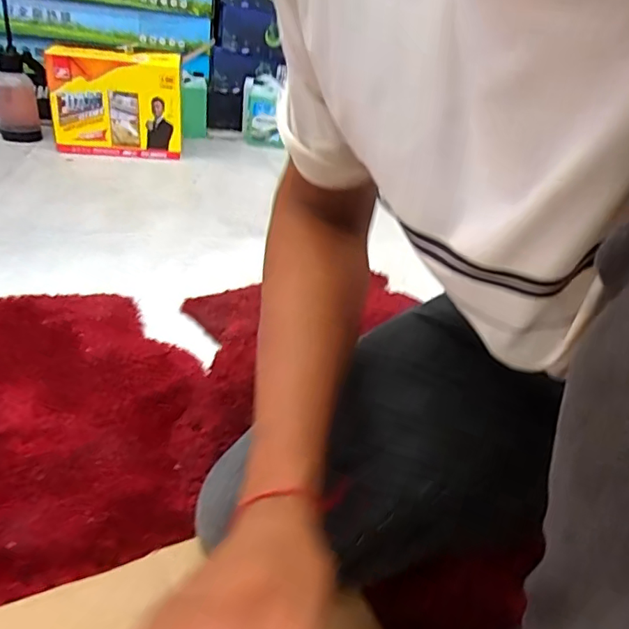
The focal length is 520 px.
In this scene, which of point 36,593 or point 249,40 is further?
point 249,40

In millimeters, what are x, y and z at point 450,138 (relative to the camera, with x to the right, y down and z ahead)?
(59, -76, 221)

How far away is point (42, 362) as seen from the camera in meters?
0.71

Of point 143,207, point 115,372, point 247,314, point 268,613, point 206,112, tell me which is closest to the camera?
point 268,613

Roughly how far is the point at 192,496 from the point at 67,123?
140.5cm

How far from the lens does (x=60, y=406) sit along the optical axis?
640 millimetres

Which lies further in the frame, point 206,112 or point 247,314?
point 206,112

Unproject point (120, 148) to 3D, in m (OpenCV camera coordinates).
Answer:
(-0.617, -0.527, 1.637)

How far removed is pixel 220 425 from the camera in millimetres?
600

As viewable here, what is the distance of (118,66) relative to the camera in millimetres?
1547

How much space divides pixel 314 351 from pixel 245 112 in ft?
6.04

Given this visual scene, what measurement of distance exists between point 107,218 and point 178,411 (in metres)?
0.76

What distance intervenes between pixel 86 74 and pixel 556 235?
163.5 cm

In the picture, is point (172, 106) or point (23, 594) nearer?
point (23, 594)

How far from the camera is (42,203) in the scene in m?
1.27

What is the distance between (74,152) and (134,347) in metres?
1.13

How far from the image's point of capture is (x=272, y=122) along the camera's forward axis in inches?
77.80

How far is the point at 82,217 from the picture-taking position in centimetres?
126.8

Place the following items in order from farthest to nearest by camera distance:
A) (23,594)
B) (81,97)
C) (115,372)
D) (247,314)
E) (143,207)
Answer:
(81,97) > (143,207) > (247,314) > (115,372) > (23,594)

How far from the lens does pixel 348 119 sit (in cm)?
28.7

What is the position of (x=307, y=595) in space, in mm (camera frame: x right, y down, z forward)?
(-3, 131, 241)

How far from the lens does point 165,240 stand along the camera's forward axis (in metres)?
1.13

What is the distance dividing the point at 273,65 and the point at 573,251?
2.04 meters
